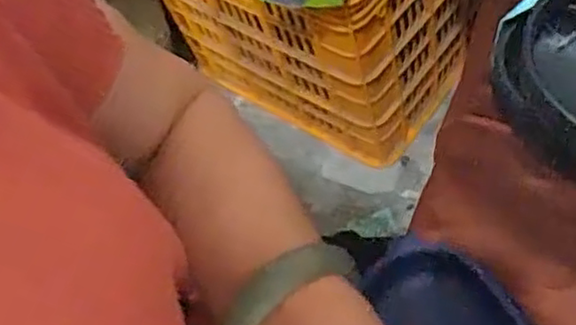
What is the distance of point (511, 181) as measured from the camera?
0.386 meters

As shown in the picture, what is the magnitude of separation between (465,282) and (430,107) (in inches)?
33.49

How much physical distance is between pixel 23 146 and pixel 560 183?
0.941ft

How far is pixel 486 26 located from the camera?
3.623 ft

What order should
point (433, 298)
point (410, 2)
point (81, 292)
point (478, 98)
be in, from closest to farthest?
point (81, 292)
point (433, 298)
point (478, 98)
point (410, 2)

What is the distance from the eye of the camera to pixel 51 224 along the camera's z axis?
225 millimetres

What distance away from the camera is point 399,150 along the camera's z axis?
43.26 inches

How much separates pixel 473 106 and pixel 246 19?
2.110 ft

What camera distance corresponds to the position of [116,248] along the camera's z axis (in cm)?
24.5

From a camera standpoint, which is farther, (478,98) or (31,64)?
(478,98)

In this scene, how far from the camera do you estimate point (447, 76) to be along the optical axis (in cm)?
114.2

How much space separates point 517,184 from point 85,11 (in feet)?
0.823

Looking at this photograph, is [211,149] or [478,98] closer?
[211,149]

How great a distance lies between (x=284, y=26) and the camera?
931 millimetres

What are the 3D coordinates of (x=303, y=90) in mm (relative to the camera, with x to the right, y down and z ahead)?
(29, -116, 1063)

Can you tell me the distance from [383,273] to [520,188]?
0.345ft

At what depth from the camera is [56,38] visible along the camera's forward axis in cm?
27.5

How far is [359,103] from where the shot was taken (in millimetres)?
976

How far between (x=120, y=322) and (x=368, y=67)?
0.684 m

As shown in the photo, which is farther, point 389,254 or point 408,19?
point 408,19

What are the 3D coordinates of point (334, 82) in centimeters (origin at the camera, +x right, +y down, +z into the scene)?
(7.1, -11.8, 96.9)

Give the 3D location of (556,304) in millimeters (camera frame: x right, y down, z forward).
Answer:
(143, 75, 343)

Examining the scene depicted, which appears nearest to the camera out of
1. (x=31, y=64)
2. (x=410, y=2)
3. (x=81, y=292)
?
(x=81, y=292)
